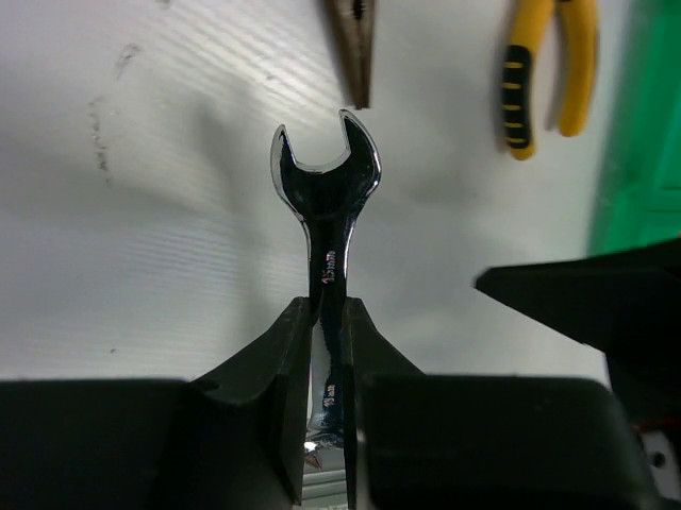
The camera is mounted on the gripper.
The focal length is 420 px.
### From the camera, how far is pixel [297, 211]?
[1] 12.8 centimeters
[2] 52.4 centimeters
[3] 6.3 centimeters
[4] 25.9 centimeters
1

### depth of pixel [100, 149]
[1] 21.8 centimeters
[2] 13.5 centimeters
2

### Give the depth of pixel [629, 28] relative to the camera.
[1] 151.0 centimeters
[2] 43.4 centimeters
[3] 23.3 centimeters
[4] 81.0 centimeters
3

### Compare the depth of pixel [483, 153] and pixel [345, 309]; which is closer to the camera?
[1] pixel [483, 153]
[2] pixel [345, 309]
2

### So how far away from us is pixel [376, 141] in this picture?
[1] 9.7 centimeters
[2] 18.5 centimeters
2

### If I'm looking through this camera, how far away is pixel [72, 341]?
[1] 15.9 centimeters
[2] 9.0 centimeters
1

